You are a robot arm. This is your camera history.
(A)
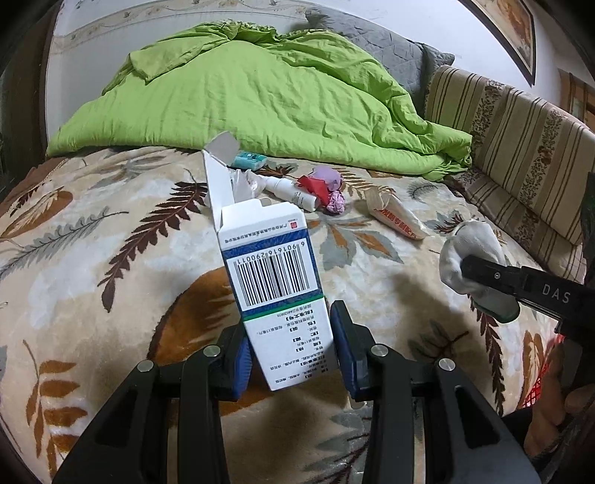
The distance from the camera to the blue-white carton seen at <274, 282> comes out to 8.1 cm.
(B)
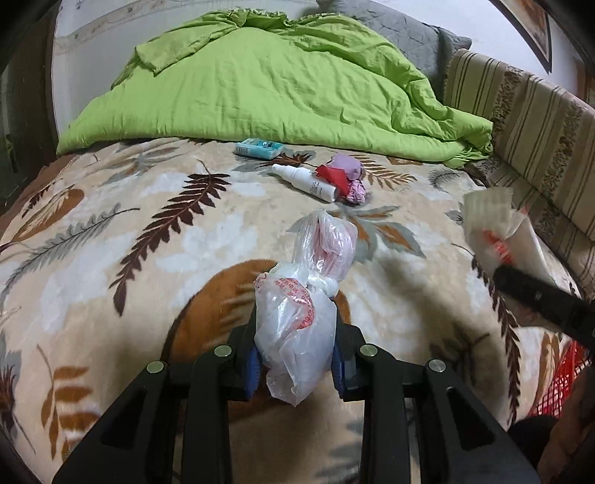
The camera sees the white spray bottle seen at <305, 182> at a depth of 28.1 cm.
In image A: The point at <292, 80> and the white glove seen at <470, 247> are 59.4 cm apart.
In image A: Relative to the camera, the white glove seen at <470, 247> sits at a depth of 14.7 cm.
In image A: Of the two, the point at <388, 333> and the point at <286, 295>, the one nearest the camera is the point at <286, 295>.
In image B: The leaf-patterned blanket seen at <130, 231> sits 18.6 cm from the camera.
